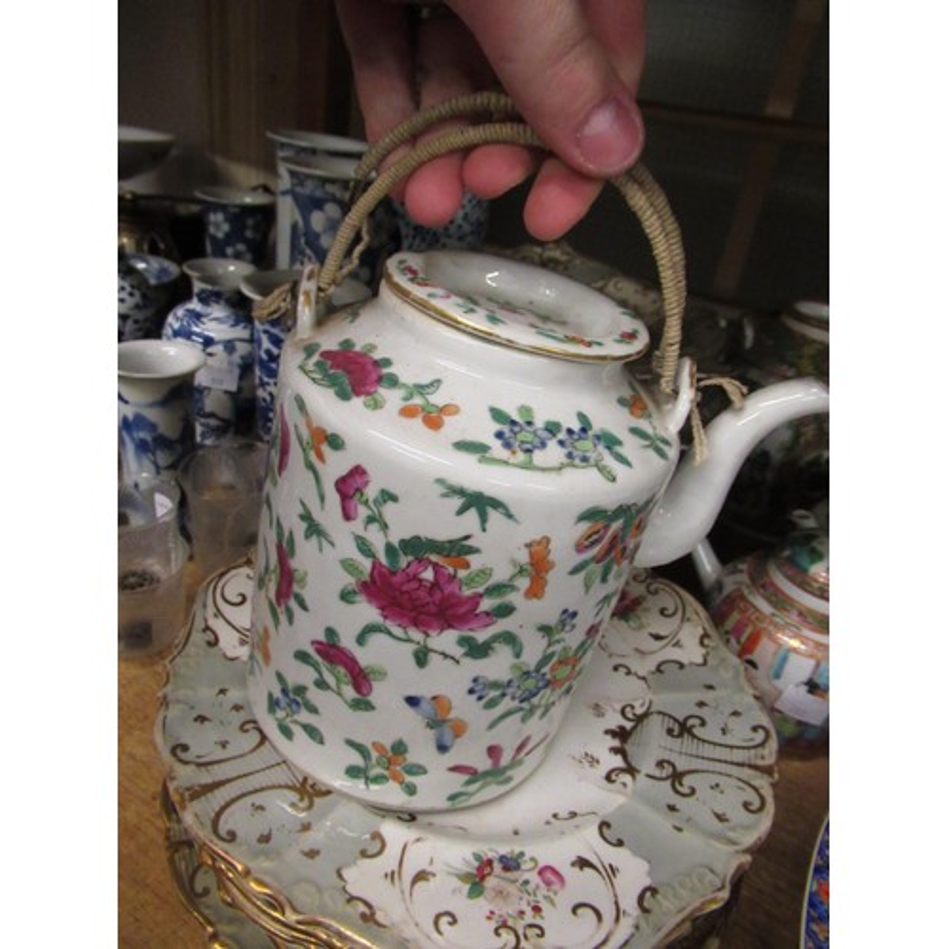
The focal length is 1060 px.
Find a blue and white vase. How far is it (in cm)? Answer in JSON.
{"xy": [219, 348], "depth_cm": 45.6}
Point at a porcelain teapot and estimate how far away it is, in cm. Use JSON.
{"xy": [465, 521], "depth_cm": 25.9}
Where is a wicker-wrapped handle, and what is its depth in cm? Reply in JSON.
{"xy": [522, 135], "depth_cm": 27.7}
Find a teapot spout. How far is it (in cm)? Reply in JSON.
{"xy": [722, 467], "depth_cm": 31.2}
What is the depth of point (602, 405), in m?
0.281
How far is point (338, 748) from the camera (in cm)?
30.5
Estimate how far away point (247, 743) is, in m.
0.319
